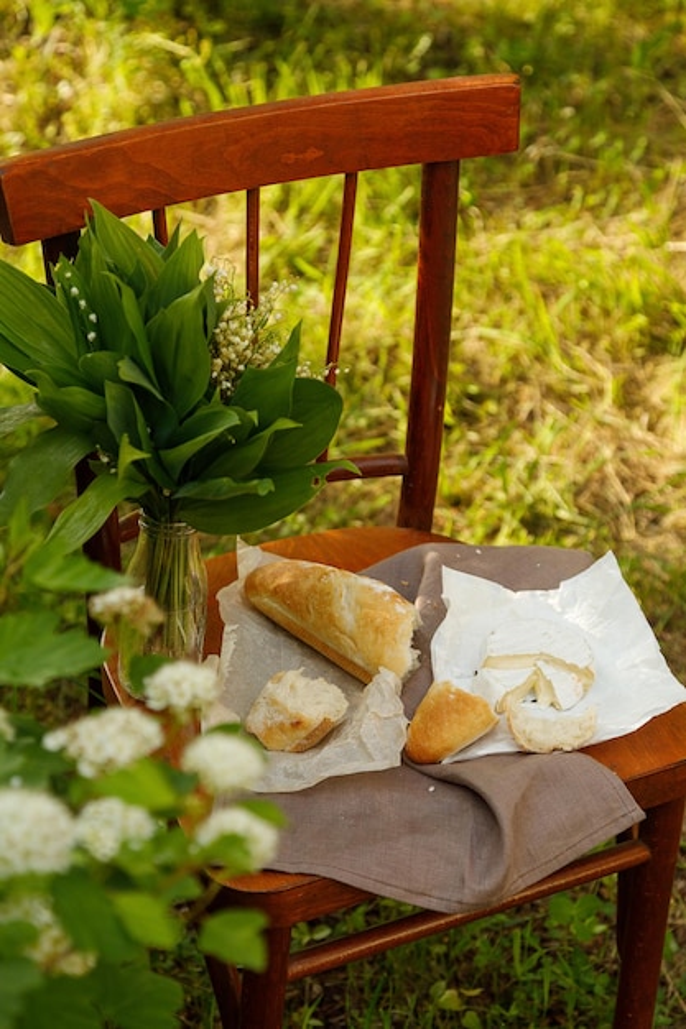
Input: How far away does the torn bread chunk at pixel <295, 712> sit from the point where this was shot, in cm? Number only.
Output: 189.1
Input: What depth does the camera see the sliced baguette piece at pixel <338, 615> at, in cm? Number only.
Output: 198.8
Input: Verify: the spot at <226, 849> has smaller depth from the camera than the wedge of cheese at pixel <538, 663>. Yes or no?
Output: Yes.
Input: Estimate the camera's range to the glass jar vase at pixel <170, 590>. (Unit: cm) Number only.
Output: 192.8
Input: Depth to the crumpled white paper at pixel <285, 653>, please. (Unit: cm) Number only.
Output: 203.4
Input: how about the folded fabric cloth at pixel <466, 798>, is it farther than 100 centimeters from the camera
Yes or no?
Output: Yes.
